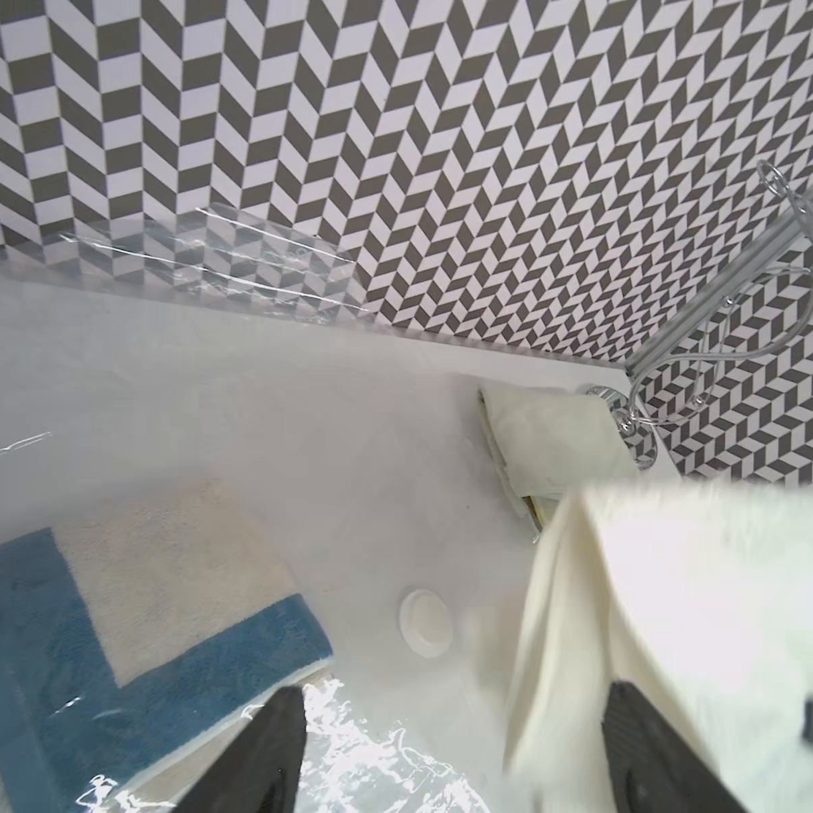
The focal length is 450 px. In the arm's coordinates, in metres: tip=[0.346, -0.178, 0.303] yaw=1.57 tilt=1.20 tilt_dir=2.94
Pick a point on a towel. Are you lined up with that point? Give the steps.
Towel: at (107, 633)
Where the gripper would land if lowered vertically: (204, 769)
Offset right in the picture ~ -0.080 m
Offset up in the picture ~ 0.064 m
Picture right, in the arm's axes = (cos(yaw), sin(yaw)) = (cos(1.57), sin(1.57)) = (0.001, 1.000)
Picture up, in the arm's axes = (-sin(yaw), cos(yaw)) = (-1.000, 0.001)
Move = offset right * picture right + offset up * picture up = -0.080 * (0.001, 1.000) + 0.064 * (-1.000, 0.001) = (-0.064, -0.080) m
New position = tip + move = (0.346, -0.178) + (-0.064, -0.080) = (0.282, -0.258) m
Distance to move = sqrt((-0.064)**2 + (-0.080)**2) = 0.102 m
Lined up (within 0.02 m)? 0.102 >= 0.02, so no
